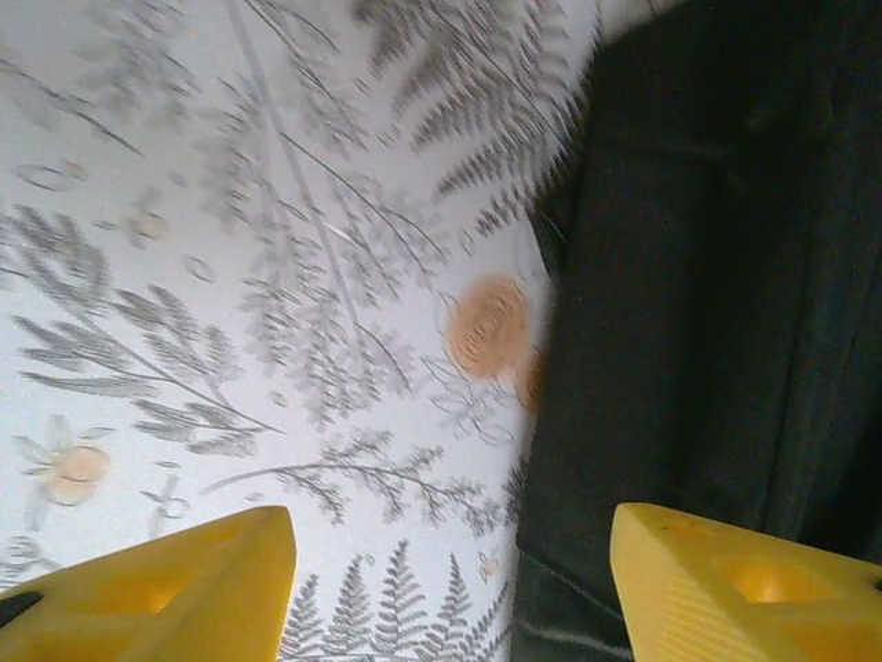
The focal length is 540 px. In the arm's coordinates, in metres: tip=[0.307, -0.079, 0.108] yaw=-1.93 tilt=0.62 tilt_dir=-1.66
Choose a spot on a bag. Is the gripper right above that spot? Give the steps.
Bag: at (703, 275)
Spot straight below the gripper: (281, 372)
Gap right in the picture ≈ 0.129 m
Gap up in the picture ≈ 0.024 m
Picture right, in the arm's axes = (cos(yaw), sin(yaw)) = (cos(-1.93), sin(-1.93)) = (-0.352, -0.936)
Picture up, in the arm's axes = (-sin(yaw), cos(yaw)) = (0.936, -0.352)
Move = gap right · picture right + gap up · picture up = 0.129 · (-0.352, -0.936) + 0.024 · (0.936, -0.352) = (-0.023, -0.129) m
Goal = tip + move = (0.307, -0.079) + (-0.023, -0.129) = (0.284, -0.208) m
Length of the move = √((-0.023)² + (-0.129)²) = 0.131 m
Lined up (within 0.02 m)? 0.131 ≥ 0.02, so no
